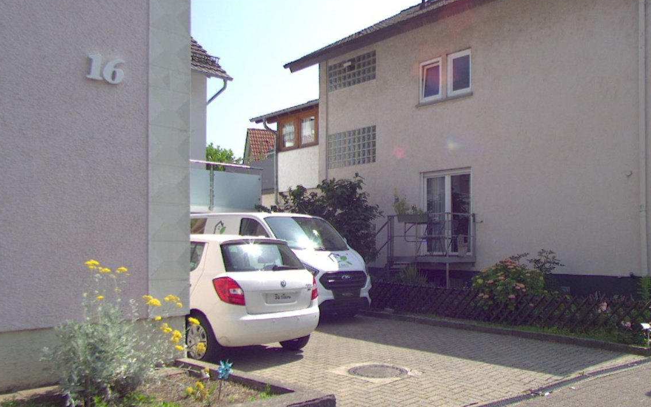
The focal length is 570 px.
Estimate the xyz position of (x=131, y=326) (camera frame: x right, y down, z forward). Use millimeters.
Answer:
(-1620, 997, 4850)

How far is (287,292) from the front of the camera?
6.90 metres

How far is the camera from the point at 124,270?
16.4ft

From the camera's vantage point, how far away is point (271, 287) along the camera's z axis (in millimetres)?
6696

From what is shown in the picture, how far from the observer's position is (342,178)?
16790 mm

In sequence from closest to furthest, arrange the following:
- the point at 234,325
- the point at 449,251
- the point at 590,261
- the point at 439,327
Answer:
the point at 234,325, the point at 439,327, the point at 590,261, the point at 449,251

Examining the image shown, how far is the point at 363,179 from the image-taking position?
1609cm

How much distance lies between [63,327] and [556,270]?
997 cm

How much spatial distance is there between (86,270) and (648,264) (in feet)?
31.5

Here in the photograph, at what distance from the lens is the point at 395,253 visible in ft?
49.2

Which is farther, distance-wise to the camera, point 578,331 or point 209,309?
point 578,331

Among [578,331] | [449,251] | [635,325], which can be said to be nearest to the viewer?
[635,325]

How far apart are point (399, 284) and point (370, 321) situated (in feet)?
4.50

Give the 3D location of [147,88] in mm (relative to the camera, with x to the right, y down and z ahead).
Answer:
(-1574, -980, 5250)

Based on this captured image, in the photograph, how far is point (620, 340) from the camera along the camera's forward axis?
24.5 feet

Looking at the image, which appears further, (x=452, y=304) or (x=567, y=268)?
(x=567, y=268)

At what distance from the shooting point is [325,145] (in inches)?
683

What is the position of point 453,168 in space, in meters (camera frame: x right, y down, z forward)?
(3.11, -0.81, 13.81)

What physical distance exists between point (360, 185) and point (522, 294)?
301 inches

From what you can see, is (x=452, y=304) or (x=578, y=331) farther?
(x=452, y=304)

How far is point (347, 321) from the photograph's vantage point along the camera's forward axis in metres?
9.99

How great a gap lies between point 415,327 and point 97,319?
6.12m

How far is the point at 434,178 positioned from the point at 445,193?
0.73 m
